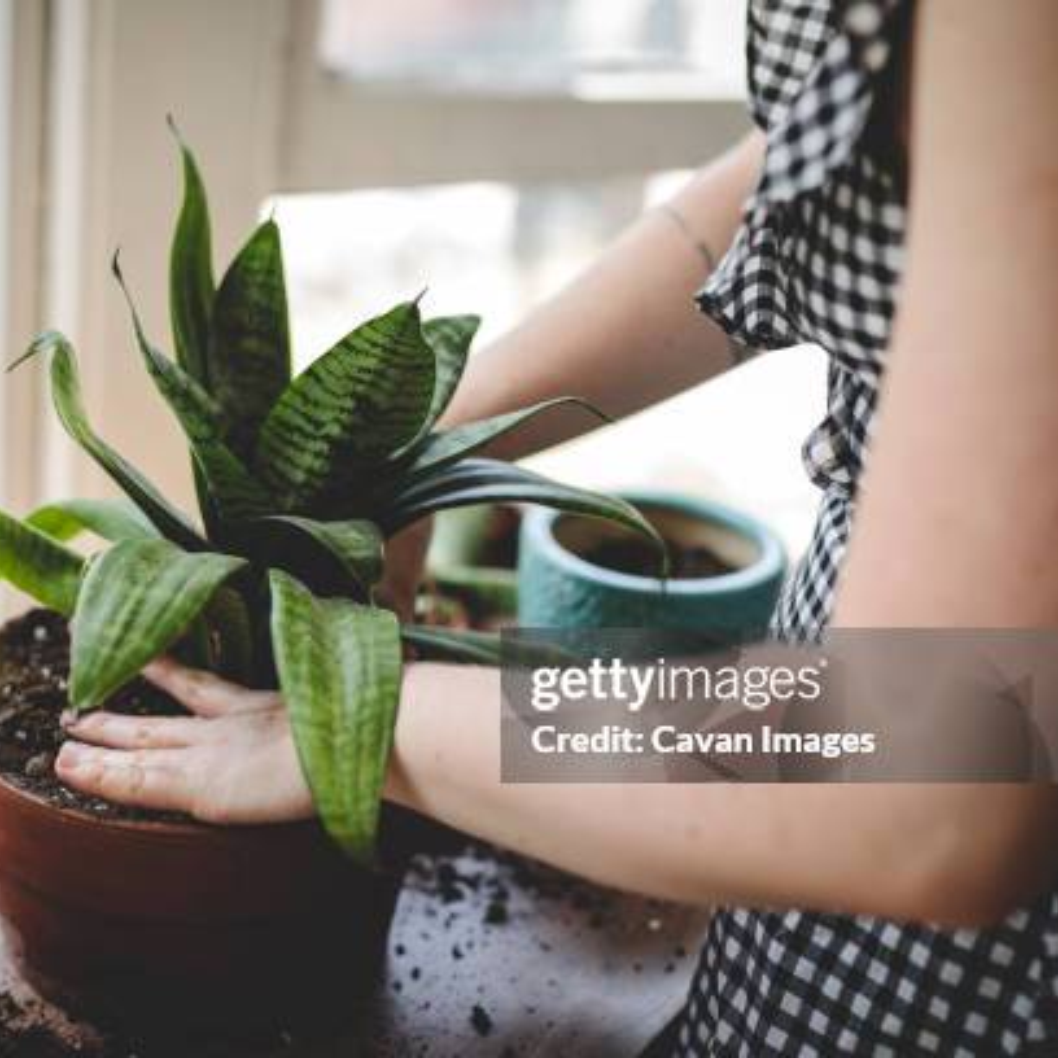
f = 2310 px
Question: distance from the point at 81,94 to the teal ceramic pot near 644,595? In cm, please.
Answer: 43.4 centimetres

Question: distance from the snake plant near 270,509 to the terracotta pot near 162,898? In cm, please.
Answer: 17.2 centimetres

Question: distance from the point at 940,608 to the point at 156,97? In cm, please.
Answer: 67.2 centimetres

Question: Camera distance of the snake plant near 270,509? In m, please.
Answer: 0.996 metres

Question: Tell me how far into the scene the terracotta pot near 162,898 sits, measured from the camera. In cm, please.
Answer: 95.3 centimetres

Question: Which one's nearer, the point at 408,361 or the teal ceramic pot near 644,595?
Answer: the point at 408,361

